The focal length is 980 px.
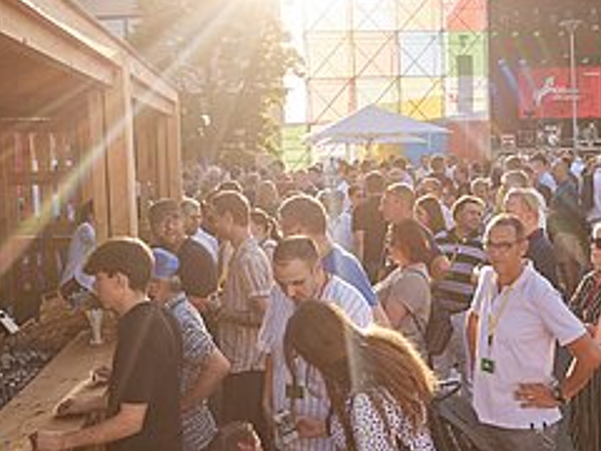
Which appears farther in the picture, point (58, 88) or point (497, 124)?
point (497, 124)

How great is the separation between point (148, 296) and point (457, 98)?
106 feet

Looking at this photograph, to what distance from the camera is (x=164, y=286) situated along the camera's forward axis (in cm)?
503

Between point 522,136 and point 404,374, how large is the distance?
32.7 meters

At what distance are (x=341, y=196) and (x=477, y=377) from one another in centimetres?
893

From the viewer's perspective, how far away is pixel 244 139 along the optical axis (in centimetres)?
2640

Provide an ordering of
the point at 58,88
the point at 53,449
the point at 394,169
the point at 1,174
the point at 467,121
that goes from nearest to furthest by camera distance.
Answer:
the point at 53,449 → the point at 58,88 → the point at 1,174 → the point at 394,169 → the point at 467,121

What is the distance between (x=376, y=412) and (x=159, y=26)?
963 inches

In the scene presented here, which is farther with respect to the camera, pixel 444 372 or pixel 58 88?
pixel 58 88

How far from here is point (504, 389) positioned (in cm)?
446

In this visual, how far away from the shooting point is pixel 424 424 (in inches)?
124

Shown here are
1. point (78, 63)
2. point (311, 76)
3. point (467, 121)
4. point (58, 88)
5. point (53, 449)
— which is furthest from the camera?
point (311, 76)

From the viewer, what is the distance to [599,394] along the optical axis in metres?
5.21

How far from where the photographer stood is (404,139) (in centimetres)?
1868

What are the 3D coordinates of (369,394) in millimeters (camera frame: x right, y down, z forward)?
(221, 534, 3093)

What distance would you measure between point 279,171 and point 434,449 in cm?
1815

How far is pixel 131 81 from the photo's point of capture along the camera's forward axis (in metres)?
8.06

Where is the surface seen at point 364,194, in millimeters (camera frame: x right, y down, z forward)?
(770, -372, 11624)

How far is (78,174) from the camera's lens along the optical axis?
29.0 feet

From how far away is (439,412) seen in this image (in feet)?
10.8

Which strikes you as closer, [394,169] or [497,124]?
[394,169]

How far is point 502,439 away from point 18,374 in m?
2.83

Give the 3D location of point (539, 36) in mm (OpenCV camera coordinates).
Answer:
(8704, -6885, 34887)
